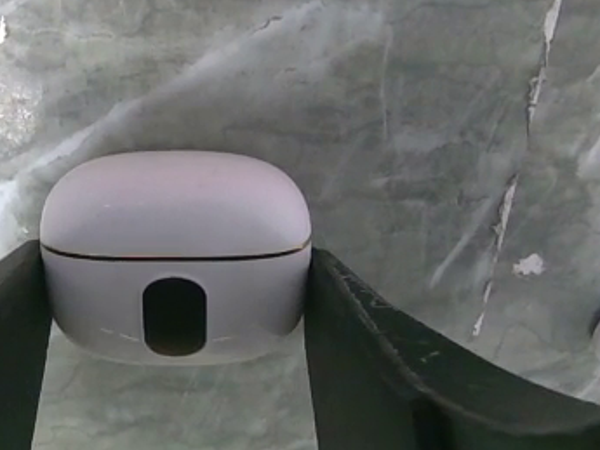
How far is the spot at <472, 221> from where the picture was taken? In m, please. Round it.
0.16 meters.
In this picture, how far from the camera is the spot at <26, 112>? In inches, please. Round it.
5 inches.
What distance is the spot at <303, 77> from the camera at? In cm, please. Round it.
14 centimeters.
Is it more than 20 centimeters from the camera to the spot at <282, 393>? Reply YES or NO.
NO.
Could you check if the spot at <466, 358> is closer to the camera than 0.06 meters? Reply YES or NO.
NO.
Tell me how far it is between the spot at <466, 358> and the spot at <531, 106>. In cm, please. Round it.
7 centimeters.
